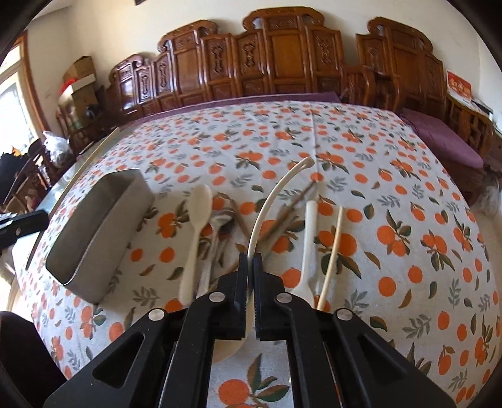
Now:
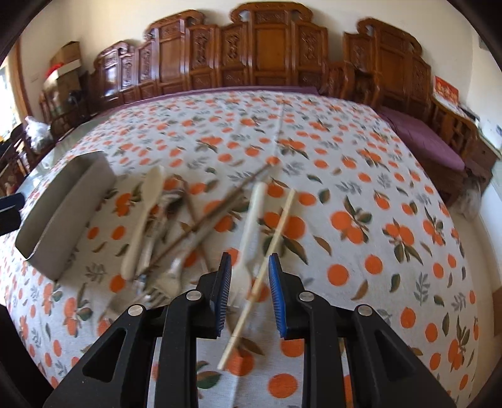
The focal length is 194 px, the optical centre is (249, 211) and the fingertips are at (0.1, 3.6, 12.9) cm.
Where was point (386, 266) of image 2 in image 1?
[425, 275]
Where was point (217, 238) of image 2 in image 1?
[276, 260]
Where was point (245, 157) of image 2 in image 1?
[289, 174]
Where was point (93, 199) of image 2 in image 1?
[133, 219]
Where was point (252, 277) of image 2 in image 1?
[314, 295]
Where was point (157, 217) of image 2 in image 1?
[210, 239]
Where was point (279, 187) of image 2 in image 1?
[328, 205]
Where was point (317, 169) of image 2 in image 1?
[359, 184]
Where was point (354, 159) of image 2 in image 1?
[389, 171]
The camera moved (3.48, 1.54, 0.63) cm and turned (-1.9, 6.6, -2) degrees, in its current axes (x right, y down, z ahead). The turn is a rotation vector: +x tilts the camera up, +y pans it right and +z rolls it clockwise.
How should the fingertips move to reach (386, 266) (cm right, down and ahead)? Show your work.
Match in image 1: (425, 275)
Lens distortion: too large to triangulate
Depth by eye ≈ 15.0 cm
Right of the camera ≈ 13.4 cm
Down from the camera ≈ 5.4 cm
From the fingertips = (right, down, depth) - fingertips = (13.4, 5.4, 15.0) - (0.1, 3.6, 12.9) = (13.3, 1.8, 2.1) cm
Between the fingers? no
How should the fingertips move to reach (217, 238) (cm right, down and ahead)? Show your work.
Match in image 1: (276, 260)
Lens distortion: small
Corrected for the turn = (276, 260) rotated by (1.9, -6.6, 2) degrees = (252, 253)
Disparity in x = 252 - 217 = 35 px
Pixels from centre = 252 - 249 = 3 px
Depth = (focal length × move right - pixels from centre × move ahead) / disparity = (194 × 3.48 - 3 × 0.63) / 35 = (675.12 - 1.89) / 35 = 673.23 / 35 = 19.2 cm
Right of the camera = (x - centre x) × depth / focal length = (217 - 249) × 19.2 / 194 = -3.2 cm
Down from the camera = (y - centre y) × depth / focal length = (238 - 211) × 19.2 / 194 = 2.7 cm
From the fingertips = (right, down, depth) - fingertips = (-3.2, 2.7, 19.2) - (0.1, 3.6, 12.9) = (-3.3, -0.9, 6.3) cm
Between the fingers? no
